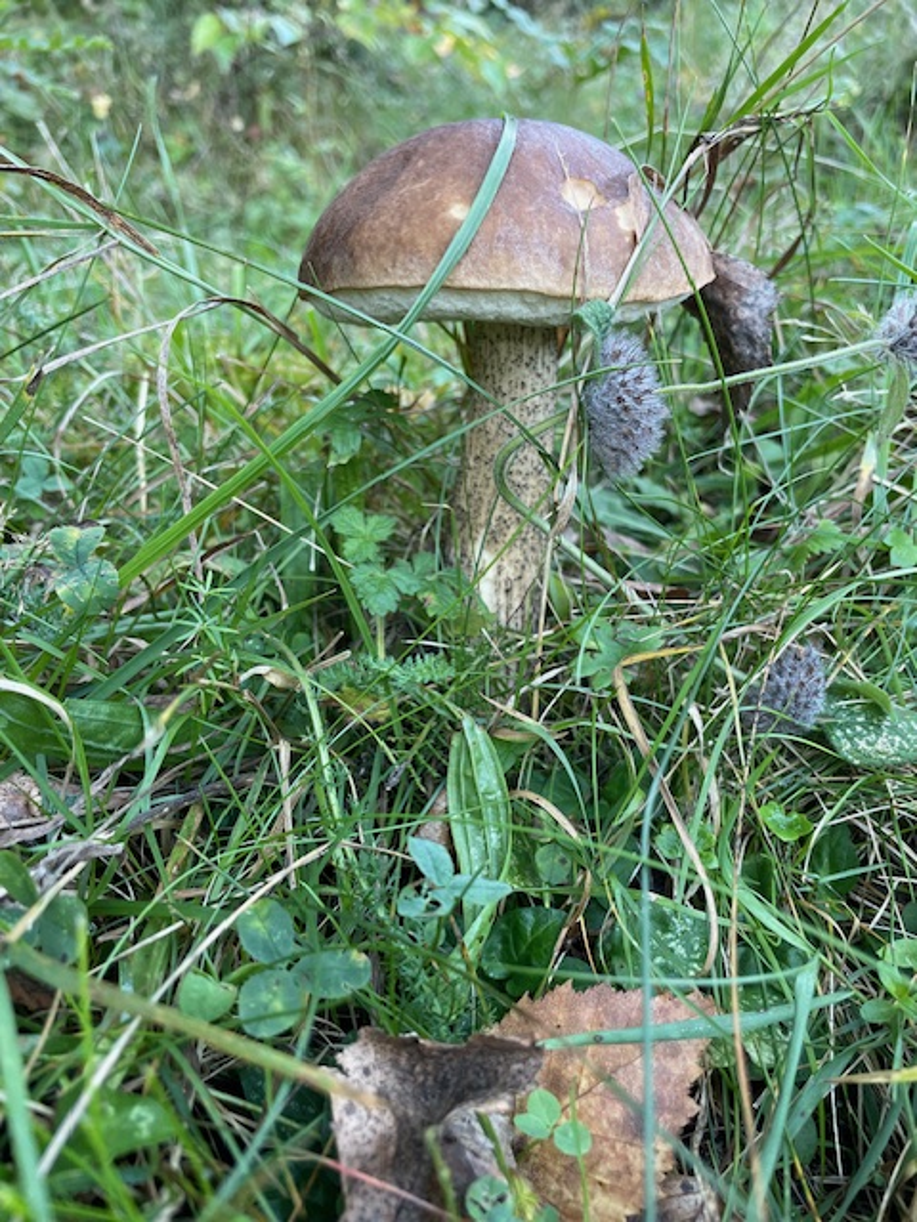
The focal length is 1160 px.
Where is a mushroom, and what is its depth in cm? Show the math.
Position in the image: (507, 298)
Edge pixels: (495, 119), (511, 627)
Span in the image = √((511 - 495)² + (627 - 119)²) = 508 px
Physical span ≈ 11.5 cm
Depth = focal length · physical span / span in the image = 1160 · 11.5 / 508 = 26.3 cm
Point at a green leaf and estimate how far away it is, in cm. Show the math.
Position in the image: (478, 806)
Edge pixels: (470, 718), (470, 921)
Span in the image = 921 - 718 = 203 px
Physical span ≈ 4.2 cm
Depth = focal length · physical span / span in the image = 1160 · 4.2 / 203 = 24.0 cm
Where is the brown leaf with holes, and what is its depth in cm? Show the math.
Position in the image: (425, 1117)
Edge pixels: (342, 1215), (516, 1039)
Span in the image = √((516 - 342)² + (1215 - 1039)²) = 247 px
Physical span ≈ 4.1 cm
Depth = focal length · physical span / span in the image = 1160 · 4.1 / 247 = 19.3 cm
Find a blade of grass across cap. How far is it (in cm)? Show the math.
Position in the image: (339, 392)
Edge pixels: (125, 587), (514, 121)
Span in the image = √((514 - 125)² + (587 - 121)²) = 607 px
Physical span ≈ 12.7 cm
Depth = focal length · physical span / span in the image = 1160 · 12.7 / 607 = 24.3 cm
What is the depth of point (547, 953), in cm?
22.5
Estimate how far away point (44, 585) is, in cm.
24.5
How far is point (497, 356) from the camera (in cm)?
29.9
